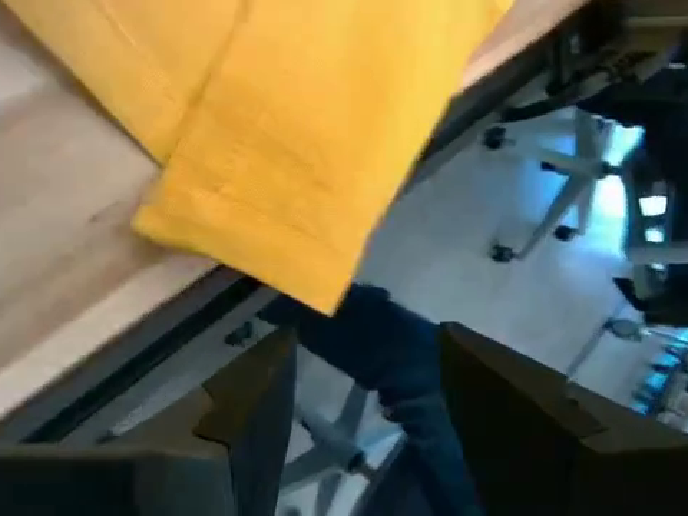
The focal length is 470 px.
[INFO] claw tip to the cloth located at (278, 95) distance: 6.5 cm
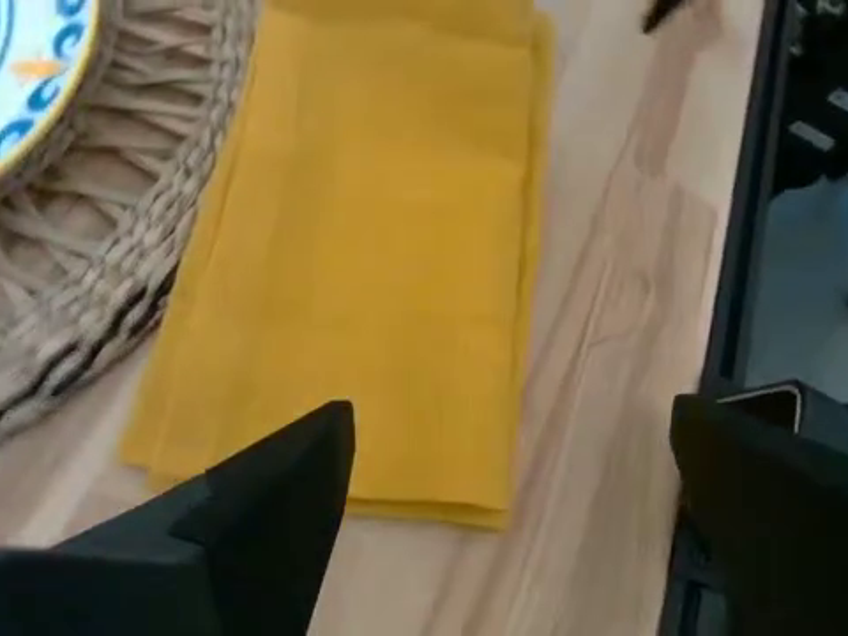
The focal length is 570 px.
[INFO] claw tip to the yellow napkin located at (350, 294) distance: 10.4 cm
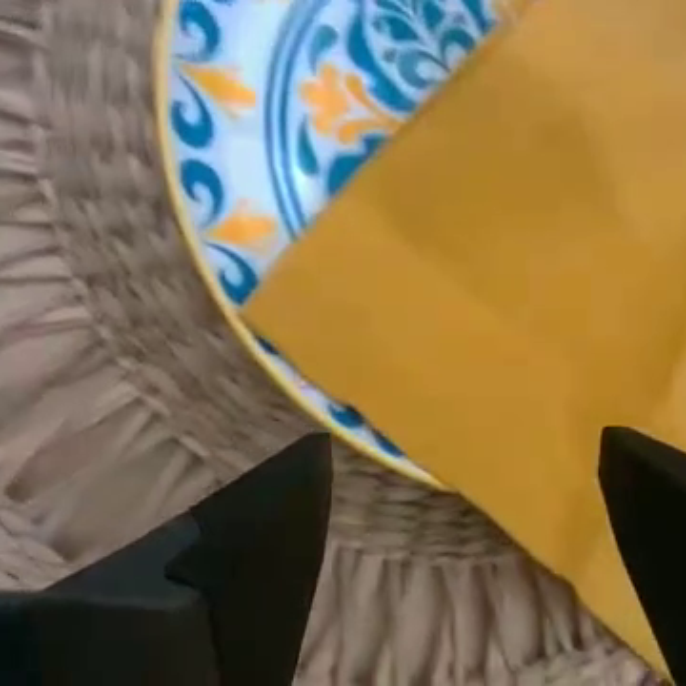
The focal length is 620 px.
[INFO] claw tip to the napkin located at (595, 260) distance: 11.5 cm
